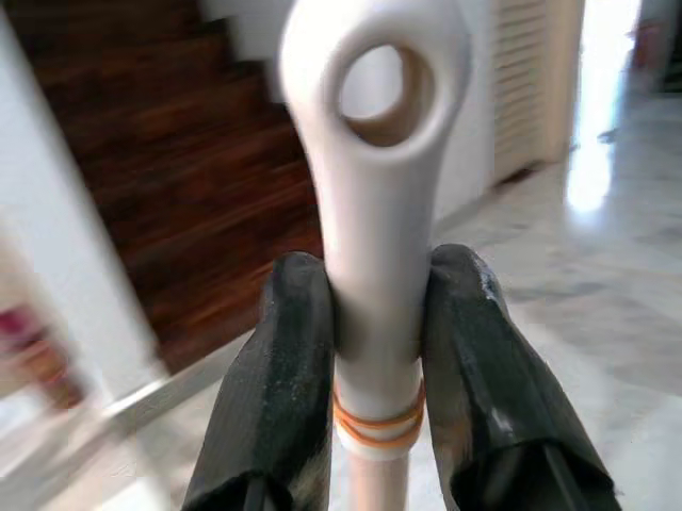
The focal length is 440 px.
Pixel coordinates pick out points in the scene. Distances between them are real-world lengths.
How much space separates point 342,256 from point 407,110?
0.03 metres

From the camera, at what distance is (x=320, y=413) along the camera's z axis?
6.0cm

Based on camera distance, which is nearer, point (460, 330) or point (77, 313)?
point (460, 330)

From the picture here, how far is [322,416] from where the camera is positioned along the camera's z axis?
0.199ft

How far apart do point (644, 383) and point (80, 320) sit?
1.19 m

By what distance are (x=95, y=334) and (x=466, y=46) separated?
102.4 cm

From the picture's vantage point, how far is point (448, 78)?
62 mm

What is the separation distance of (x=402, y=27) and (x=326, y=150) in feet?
0.06

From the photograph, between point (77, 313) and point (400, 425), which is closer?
point (400, 425)

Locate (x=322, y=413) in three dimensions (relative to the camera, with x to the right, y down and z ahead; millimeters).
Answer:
(-3, 23, 61)

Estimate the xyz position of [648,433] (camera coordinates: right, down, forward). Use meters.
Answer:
(0.585, 0.349, 0.829)

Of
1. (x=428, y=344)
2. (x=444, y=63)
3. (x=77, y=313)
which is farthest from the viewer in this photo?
(x=77, y=313)

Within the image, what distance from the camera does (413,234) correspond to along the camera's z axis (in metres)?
0.07

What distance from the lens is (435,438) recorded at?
71 millimetres

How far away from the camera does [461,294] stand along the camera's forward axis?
7.6 cm

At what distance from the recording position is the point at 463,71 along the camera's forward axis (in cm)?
6.2

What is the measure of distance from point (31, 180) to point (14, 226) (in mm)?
92

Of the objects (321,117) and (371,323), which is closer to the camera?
(321,117)

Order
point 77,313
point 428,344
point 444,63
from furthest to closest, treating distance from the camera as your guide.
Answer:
1. point 77,313
2. point 428,344
3. point 444,63

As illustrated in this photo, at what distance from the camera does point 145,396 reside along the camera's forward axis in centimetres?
101.1

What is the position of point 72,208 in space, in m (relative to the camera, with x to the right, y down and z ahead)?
(-0.532, -0.088, 0.846)

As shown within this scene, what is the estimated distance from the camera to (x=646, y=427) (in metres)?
0.84
